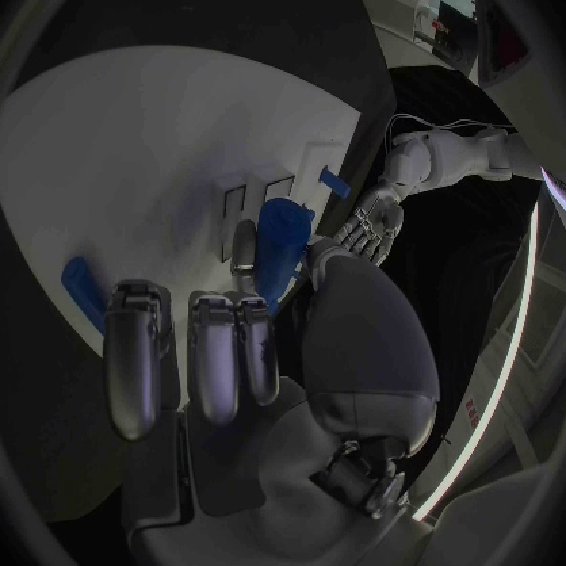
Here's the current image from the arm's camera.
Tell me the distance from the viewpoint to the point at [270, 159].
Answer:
138 millimetres or so.
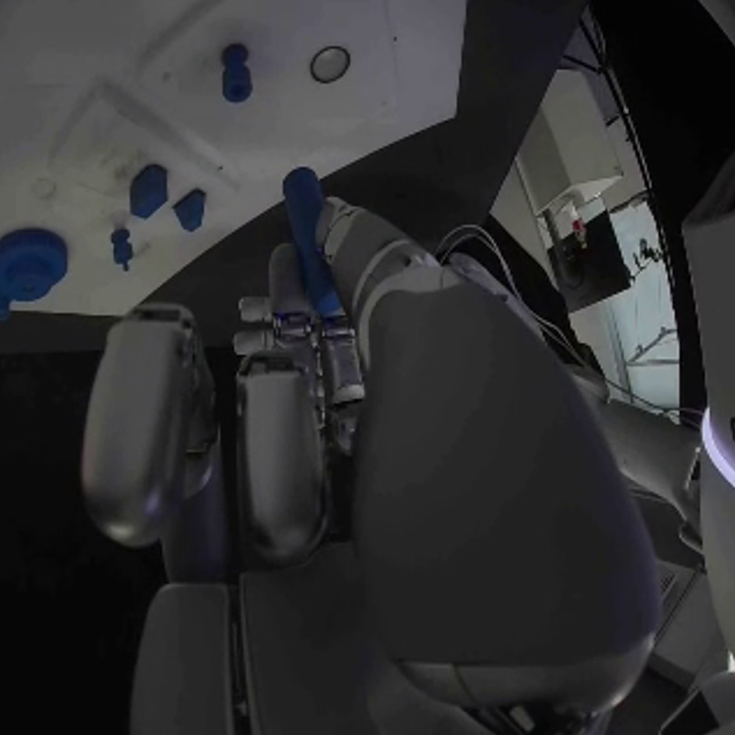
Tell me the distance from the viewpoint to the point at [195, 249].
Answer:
256 millimetres or so.
